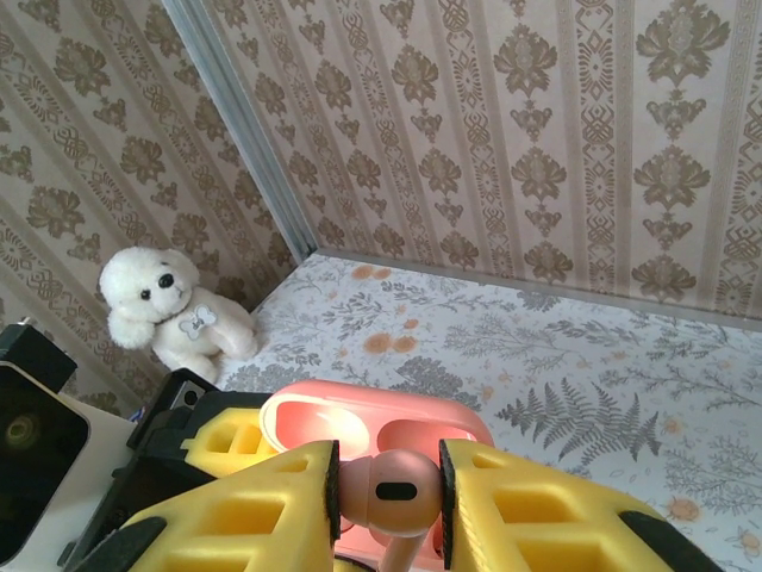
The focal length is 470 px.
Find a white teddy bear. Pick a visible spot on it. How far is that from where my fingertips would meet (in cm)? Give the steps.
Where the fingertips would meet: at (390, 462), depth ≈ 9.3 cm
White teddy bear: at (160, 304), depth ≈ 63.2 cm
Forward = object depth - fingertip depth = 63.2 - 9.3 = 53.9 cm
Right of the fingertips ≈ -30.8 cm
Down from the fingertips ≈ -1.0 cm
Straight-line distance = √(forward² + right² + down²) = √(53.9² + (-30.8)² + (-1.0)²) = 62.1 cm
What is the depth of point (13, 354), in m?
0.13
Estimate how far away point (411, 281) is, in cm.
74.2
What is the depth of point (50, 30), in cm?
58.5
